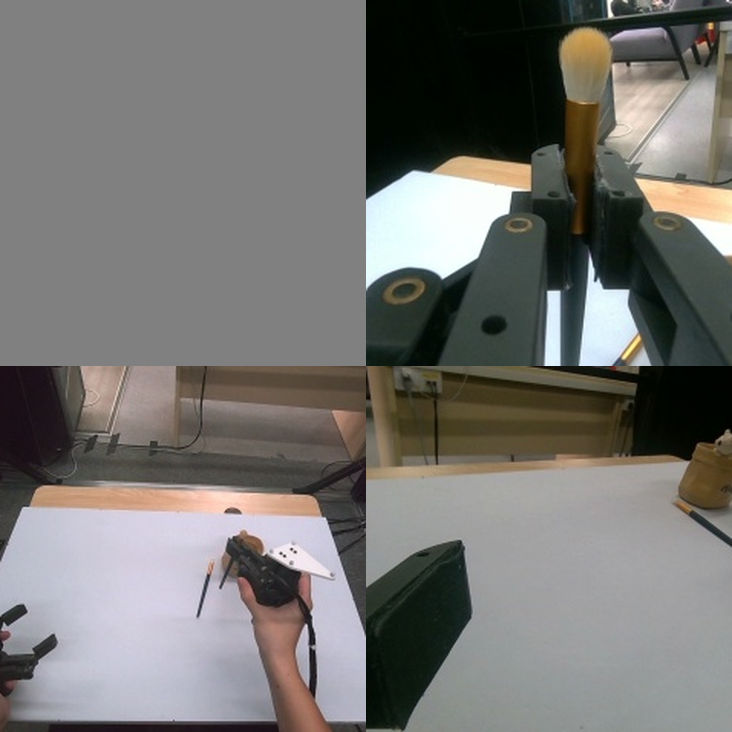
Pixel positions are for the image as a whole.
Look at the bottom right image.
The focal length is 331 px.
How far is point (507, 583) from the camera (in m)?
0.249
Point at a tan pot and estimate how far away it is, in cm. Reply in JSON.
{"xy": [712, 474], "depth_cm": 44.1}
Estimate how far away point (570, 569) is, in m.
0.279
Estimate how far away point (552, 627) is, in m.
0.218
